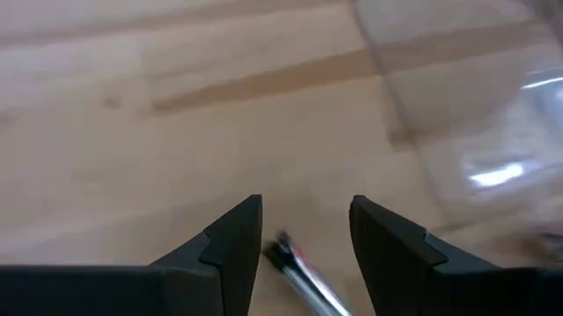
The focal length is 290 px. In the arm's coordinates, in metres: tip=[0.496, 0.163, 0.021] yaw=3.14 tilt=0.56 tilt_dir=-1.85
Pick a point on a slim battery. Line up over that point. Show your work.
Slim battery: at (299, 269)
Spot straight below the gripper: (294, 211)
Error right in the picture ~ 0.002 m
Error up in the picture ~ -0.026 m
Picture right, in the arm's axes = (cos(yaw), sin(yaw)) = (cos(3.14), sin(3.14)) = (-1.000, 0.002)
Picture up, in the arm's axes = (-sin(yaw), cos(yaw)) = (-0.002, -1.000)
Move = error right * picture right + error up * picture up = 0.002 * (-1.000, 0.002) + (-0.026) * (-0.002, -1.000) = (-0.002, 0.026) m
Goal = tip + move = (0.496, 0.163) + (-0.002, 0.026) = (0.494, 0.189) m
Distance to move = sqrt((-0.002)**2 + 0.026**2) = 0.026 m
Lined up already (within 0.02 m)? 0.026 >= 0.02, so no
